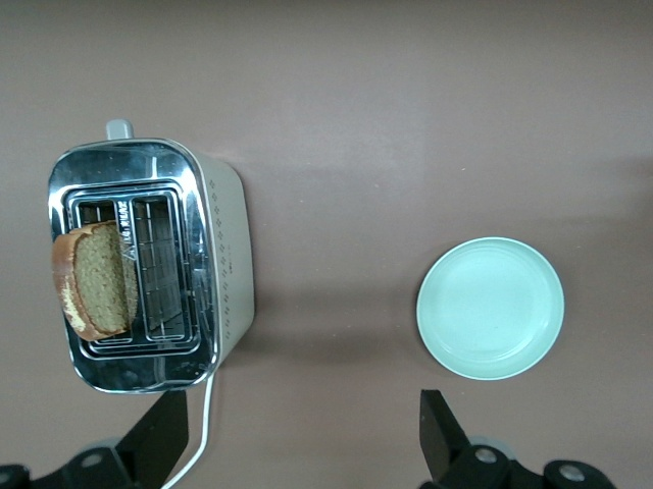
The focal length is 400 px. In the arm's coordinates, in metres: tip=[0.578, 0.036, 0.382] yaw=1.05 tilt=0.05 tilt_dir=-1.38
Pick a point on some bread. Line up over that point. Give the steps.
Bread: at (94, 275)
Spot straight below the gripper: (332, 259)
Error right in the picture ≈ -0.207 m
Error up in the picture ≈ 0.020 m (measured in the arm's xy plane; from this camera angle, the point appears below the landing spot)
Picture right, in the arm's axes = (cos(yaw), sin(yaw)) = (cos(1.05), sin(1.05)) = (0.498, 0.867)
Picture up, in the arm's axes = (-sin(yaw), cos(yaw)) = (-0.867, 0.498)
Move = error right · picture right + error up · picture up = -0.207 · (0.498, 0.867) + 0.020 · (-0.867, 0.498) = (-0.120, -0.170) m
Goal = tip + move = (0.578, 0.036) + (-0.120, -0.170) = (0.458, -0.134) m
Distance to move = √((-0.120)² + (-0.170)²) = 0.208 m
Already lined up (within 0.02 m)? 0.208 ≥ 0.02, so no
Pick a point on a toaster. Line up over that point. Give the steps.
Toaster: at (173, 199)
Spot straight below the gripper: (332, 259)
Error right in the picture ≈ -0.141 m
Error up in the picture ≈ 0.086 m
Picture right, in the arm's axes = (cos(yaw), sin(yaw)) = (cos(1.05), sin(1.05)) = (0.498, 0.867)
Picture up, in the arm's axes = (-sin(yaw), cos(yaw)) = (-0.867, 0.498)
Move = error right · picture right + error up · picture up = -0.141 · (0.498, 0.867) + 0.086 · (-0.867, 0.498) = (-0.145, -0.079) m
Goal = tip + move = (0.578, 0.036) + (-0.145, -0.079) = (0.433, -0.043) m
Distance to move = √((-0.145)² + (-0.079)²) = 0.165 m
Already lined up (within 0.02 m)? 0.165 ≥ 0.02, so no
